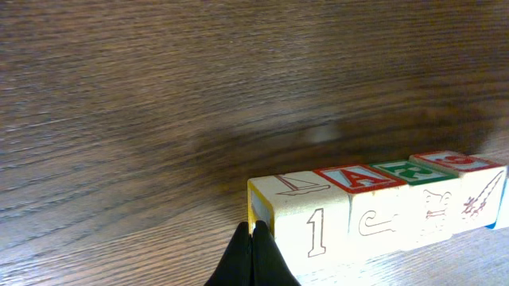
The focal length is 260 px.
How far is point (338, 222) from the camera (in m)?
0.094
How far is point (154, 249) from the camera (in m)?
0.107
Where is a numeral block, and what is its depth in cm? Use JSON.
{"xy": [301, 205], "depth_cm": 8.9}
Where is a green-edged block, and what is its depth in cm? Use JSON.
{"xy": [419, 175], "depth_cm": 11.4}
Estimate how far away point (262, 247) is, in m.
0.072
